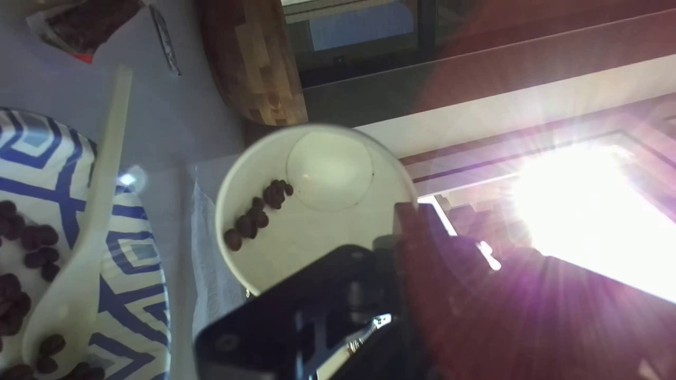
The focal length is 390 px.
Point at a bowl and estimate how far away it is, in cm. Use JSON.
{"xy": [348, 178], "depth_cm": 22.7}
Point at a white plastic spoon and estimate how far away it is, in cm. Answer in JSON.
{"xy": [66, 309], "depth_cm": 17.3}
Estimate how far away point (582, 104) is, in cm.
101.4
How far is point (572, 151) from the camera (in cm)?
103.9
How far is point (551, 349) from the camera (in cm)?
7.4
